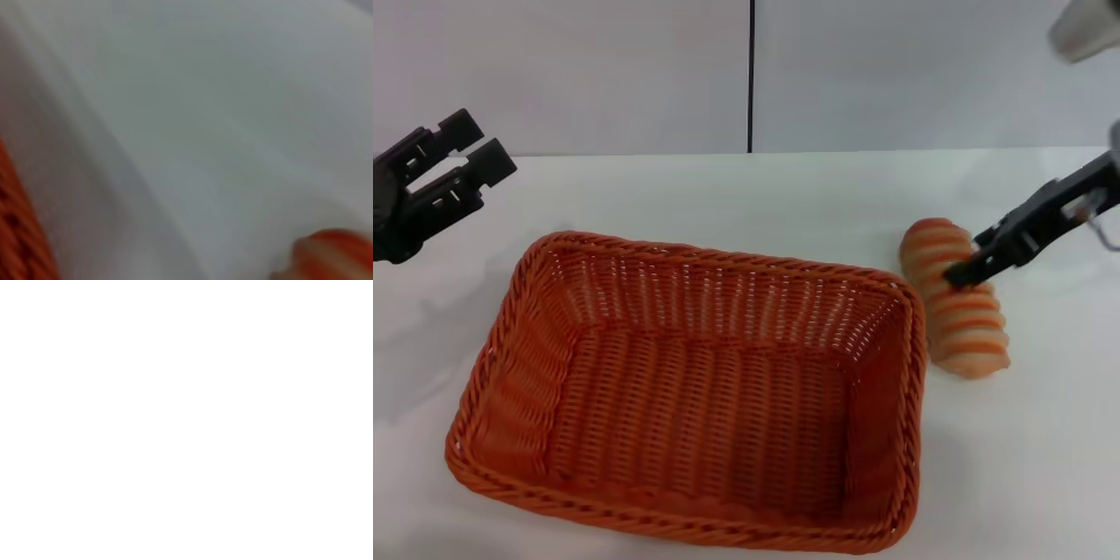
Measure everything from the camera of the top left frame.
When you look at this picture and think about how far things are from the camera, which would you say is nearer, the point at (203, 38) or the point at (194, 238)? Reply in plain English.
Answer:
The point at (203, 38) and the point at (194, 238) differ in depth, and the closer of them is the point at (194, 238).
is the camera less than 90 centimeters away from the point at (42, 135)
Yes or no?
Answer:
Yes.
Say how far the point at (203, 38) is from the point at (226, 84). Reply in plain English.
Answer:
In the real scene, the point at (203, 38) and the point at (226, 84) are separated by 4.2 centimeters, point to point.
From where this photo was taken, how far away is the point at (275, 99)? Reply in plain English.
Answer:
The range from the camera to the point at (275, 99) is 36.2 centimeters.
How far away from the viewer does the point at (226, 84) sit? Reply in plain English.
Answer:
The scene depth at the point at (226, 84) is 36.8 centimeters.
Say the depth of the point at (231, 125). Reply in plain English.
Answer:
The depth of the point at (231, 125) is 35.6 centimeters.
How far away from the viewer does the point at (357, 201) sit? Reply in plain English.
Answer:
From the lens, the point at (357, 201) is about 33.2 centimeters away.
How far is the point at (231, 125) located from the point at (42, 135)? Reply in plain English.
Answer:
Measured in 3D, the distance from the point at (231, 125) to the point at (42, 135) is 13.0 centimeters.
